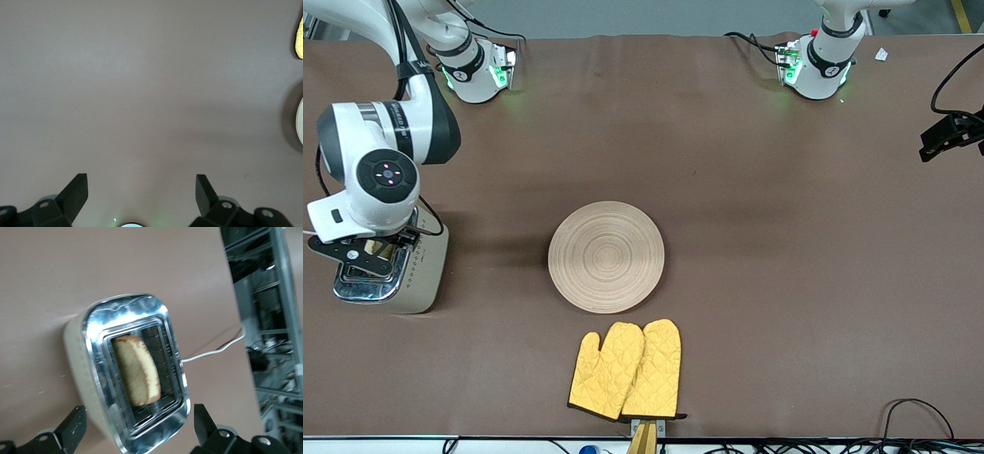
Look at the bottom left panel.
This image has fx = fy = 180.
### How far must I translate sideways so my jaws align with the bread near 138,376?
Left by 8 millimeters.

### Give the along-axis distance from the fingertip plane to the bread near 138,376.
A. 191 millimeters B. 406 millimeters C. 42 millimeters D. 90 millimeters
D.

